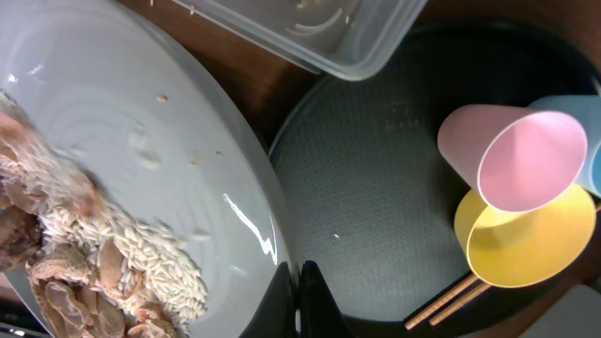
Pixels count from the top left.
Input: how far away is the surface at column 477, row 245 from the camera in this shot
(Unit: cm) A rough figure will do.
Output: About 33 centimeters.
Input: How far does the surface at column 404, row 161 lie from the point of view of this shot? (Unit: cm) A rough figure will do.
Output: About 30 centimeters.
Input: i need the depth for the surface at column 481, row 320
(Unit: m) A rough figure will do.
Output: About 0.37 meters.
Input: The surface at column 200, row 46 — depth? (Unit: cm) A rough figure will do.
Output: About 25 centimeters.
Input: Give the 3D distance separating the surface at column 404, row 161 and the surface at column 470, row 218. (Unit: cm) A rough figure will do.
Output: About 8 centimeters.
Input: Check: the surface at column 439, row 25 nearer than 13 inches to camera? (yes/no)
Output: Yes.
